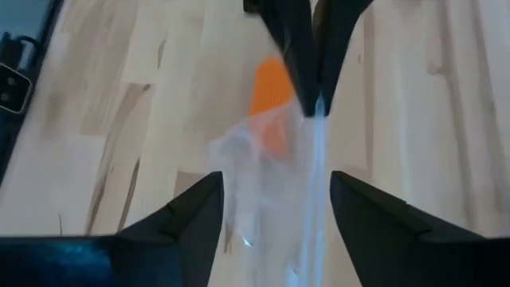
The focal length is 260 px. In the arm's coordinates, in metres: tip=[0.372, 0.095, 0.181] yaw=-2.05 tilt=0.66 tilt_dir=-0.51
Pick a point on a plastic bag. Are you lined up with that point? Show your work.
Plastic bag: at (268, 156)
Where the gripper would land, going straight down: (259, 209)
Offset right in the image: about 0.011 m
Offset up in the image: about 0.060 m
Image right, in the arm's axes = (cos(yaw), sin(yaw)) = (cos(-2.05), sin(-2.05)) = (-0.461, -0.887)
Image up, in the arm's axes = (-sin(yaw), cos(yaw)) = (0.887, -0.461)
Move = offset right * image right + offset up * image up = 0.011 * (-0.461, -0.887) + 0.060 * (0.887, -0.461) = (0.048, -0.037) m
Goal = tip + move = (0.372, 0.095) + (0.048, -0.037) = (0.420, 0.058) m
Length of the move = sqrt(0.048^2 + (-0.037)^2) = 0.061 m
Lined up (within 0.02 m)? 0.061 >= 0.02, so no
